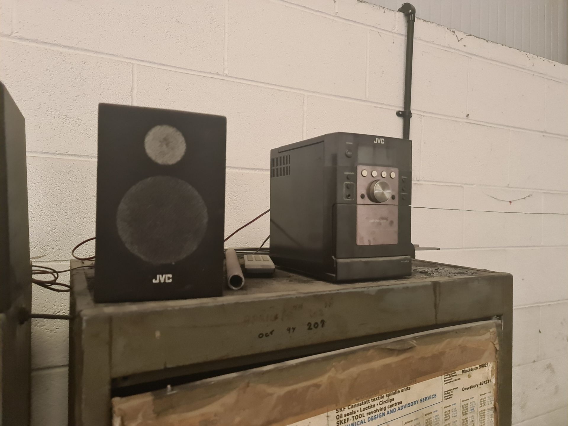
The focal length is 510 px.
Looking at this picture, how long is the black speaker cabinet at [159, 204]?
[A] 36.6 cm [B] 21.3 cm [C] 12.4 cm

[B] 21.3 cm

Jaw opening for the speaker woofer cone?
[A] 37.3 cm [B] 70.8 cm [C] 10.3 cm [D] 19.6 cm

[C] 10.3 cm

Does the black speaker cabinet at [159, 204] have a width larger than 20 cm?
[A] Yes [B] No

[B] No

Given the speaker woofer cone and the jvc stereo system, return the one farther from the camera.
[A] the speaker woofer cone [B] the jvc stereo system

[B] the jvc stereo system

